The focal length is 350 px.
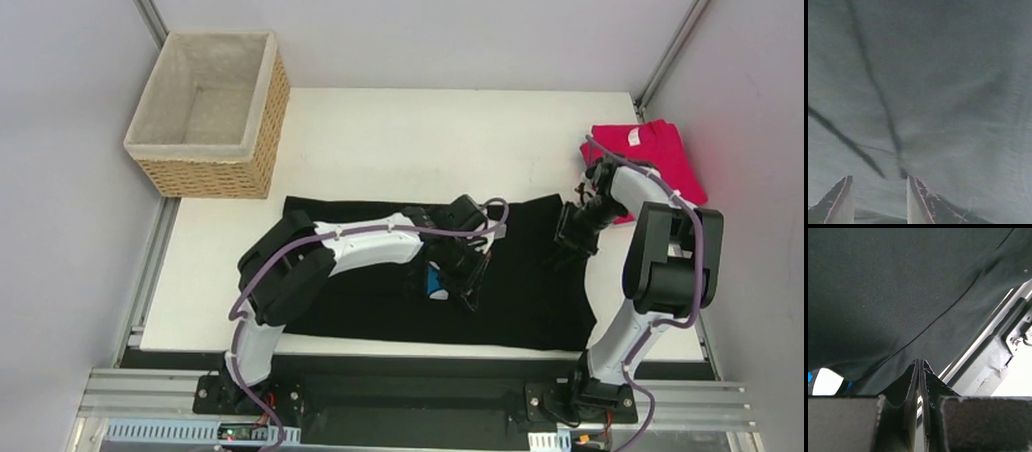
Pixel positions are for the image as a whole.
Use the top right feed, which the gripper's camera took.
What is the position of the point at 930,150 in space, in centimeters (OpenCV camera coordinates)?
(0.4, 1.8, 16.0)

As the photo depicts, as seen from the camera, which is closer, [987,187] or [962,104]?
[962,104]

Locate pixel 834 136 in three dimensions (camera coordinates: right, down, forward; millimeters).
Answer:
(-39, 11, 156)

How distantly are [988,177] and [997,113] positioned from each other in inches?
2.00

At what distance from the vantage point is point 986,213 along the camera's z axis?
20.1 centimetres

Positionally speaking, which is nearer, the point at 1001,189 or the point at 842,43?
the point at 842,43

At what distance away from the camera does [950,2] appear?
0.095 meters

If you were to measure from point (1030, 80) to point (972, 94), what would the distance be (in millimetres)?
19

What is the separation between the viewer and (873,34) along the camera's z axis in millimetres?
110

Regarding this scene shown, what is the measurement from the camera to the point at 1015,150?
0.144m

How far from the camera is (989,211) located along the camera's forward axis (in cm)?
19.7

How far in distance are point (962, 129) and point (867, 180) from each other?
72 millimetres

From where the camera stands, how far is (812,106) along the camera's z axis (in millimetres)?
146

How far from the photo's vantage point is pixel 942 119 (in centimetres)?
13.8

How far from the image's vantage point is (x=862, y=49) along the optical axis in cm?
11.6

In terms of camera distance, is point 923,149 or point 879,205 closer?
point 923,149

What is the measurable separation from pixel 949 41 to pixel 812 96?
6.5cm
